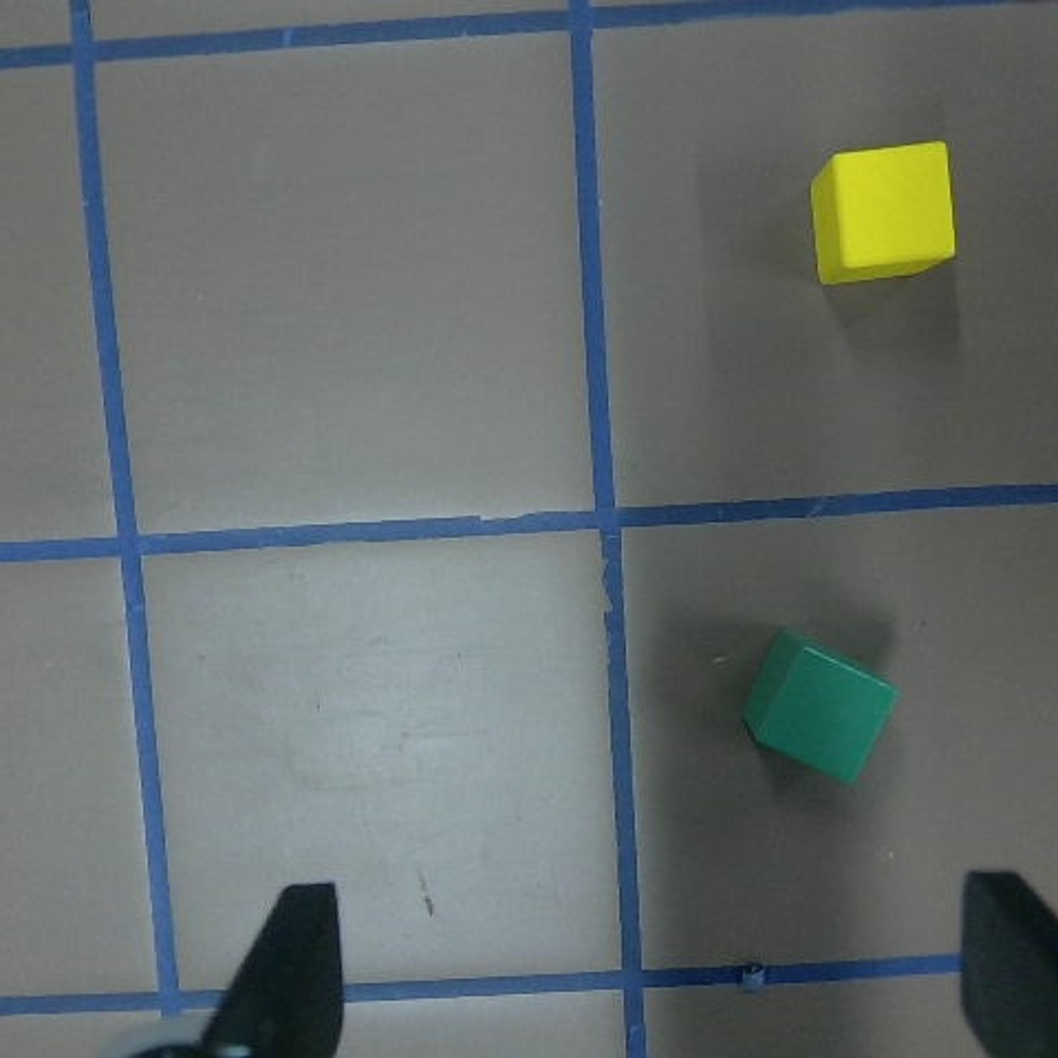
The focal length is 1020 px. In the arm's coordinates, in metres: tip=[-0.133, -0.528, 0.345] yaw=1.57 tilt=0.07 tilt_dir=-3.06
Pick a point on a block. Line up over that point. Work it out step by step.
Block: pixel (882, 208)
Where the gripper would land: (599, 619)
Gap right in the image ≈ 0.124 m
Gap up in the image ≈ 0.184 m
Image right, in the arm's axes = (cos(yaw), sin(yaw)) = (cos(1.57), sin(1.57)) = (0.001, 1.000)
Image up, in the arm's axes = (-sin(yaw), cos(yaw)) = (-1.000, 0.001)
Move = gap right × image right + gap up × image up = 0.124 × (0.001, 1.000) + 0.184 × (-1.000, 0.001) = (-0.184, 0.124) m
New position = tip + move = (-0.133, -0.528) + (-0.184, 0.124) = (-0.317, -0.404) m
Length of the move = √((-0.184)² + 0.124²) = 0.222 m
Already lined up (within 0.02 m)? 0.222 ≥ 0.02, so no
